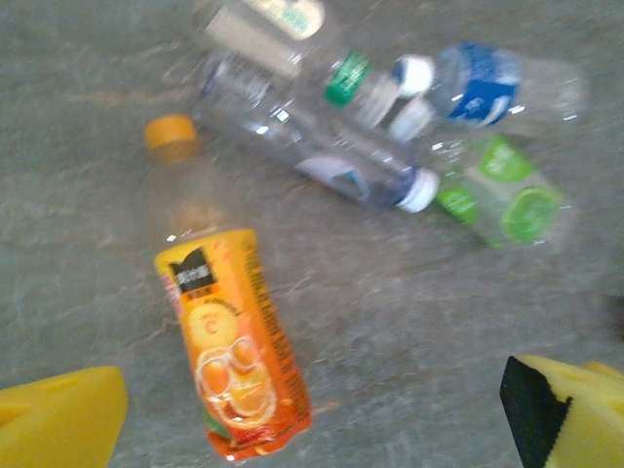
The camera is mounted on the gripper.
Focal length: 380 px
Prompt: A vertical line starts at the photo's centre and slides sideways. To cross the white cap seen at <414, 70> before reaching a side edge, which way should it slide, left or right?
1) right
2) left
Response: 1) right

Prompt: Hit the white cap seen at <414, 70> sideways toward the nearest side edge of the frame. Which way is that, right or left?
1) right
2) left
Response: 1) right

